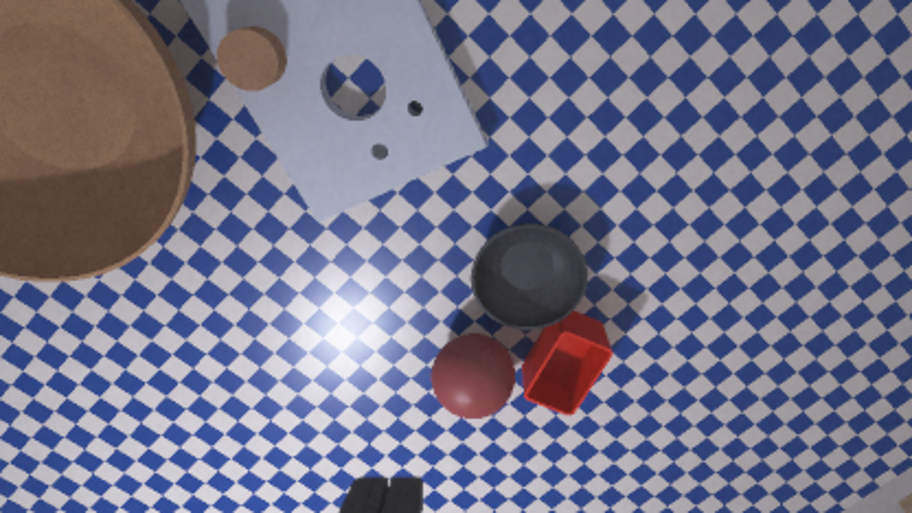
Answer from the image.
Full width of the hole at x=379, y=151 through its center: 1.2 cm
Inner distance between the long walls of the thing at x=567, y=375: 4.1 cm
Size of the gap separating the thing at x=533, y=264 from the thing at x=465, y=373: 1.5 cm
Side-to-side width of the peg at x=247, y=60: 3.8 cm
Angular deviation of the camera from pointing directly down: 25°
